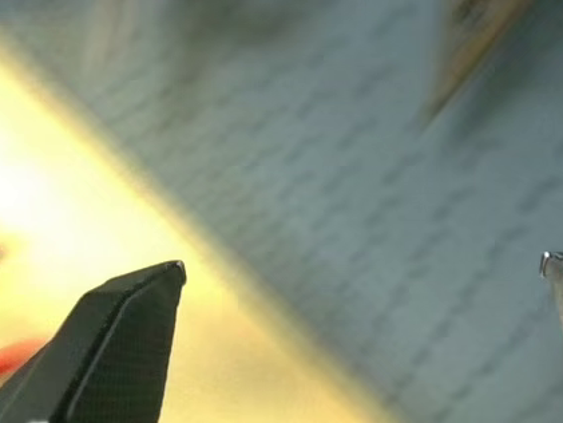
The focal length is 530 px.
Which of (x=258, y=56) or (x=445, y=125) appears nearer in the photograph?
(x=445, y=125)

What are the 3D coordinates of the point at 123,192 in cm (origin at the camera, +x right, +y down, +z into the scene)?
(-11.6, -1.4, 39.9)

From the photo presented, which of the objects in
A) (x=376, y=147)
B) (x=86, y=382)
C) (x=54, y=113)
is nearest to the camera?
(x=86, y=382)

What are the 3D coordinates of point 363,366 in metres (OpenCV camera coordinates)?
(0.045, 0.085, 0.286)

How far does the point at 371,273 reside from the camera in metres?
0.250

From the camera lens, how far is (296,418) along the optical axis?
0.297 meters

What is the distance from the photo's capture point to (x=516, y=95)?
0.532ft

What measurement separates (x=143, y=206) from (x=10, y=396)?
0.334 meters

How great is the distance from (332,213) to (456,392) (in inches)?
4.11

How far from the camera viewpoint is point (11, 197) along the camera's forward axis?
37.7 cm

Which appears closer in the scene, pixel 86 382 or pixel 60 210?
pixel 86 382

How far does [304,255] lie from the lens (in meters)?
0.283

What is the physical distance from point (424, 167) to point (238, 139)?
11.1 centimetres

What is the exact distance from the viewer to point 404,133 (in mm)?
201

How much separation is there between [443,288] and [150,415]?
162 millimetres

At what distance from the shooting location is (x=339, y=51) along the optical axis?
206 mm

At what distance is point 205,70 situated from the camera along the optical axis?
27.2cm

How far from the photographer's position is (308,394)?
1.015ft

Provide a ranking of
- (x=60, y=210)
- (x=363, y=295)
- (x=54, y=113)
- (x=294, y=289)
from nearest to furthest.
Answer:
(x=363, y=295) → (x=294, y=289) → (x=60, y=210) → (x=54, y=113)

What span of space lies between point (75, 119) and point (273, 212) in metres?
0.210

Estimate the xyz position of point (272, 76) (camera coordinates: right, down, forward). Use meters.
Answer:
(-0.004, -0.060, 0.239)

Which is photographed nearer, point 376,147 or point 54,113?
point 376,147

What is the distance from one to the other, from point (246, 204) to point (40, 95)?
239 mm
